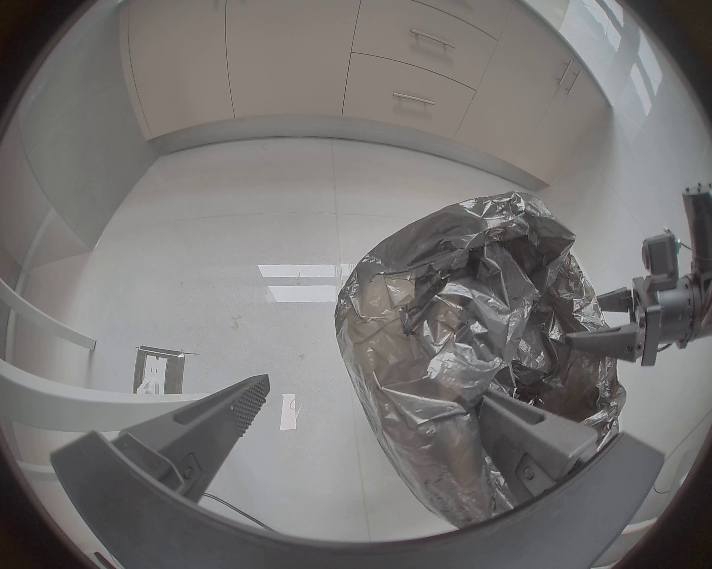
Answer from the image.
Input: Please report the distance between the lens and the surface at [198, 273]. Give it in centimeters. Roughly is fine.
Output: 32 centimeters
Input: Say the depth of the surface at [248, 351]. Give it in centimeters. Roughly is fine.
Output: 27 centimeters
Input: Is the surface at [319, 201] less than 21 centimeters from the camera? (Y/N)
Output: N
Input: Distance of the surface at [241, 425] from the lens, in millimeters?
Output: 64 millimeters
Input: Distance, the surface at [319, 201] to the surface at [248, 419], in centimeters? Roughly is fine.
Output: 47 centimeters
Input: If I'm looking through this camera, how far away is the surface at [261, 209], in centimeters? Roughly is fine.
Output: 41 centimeters
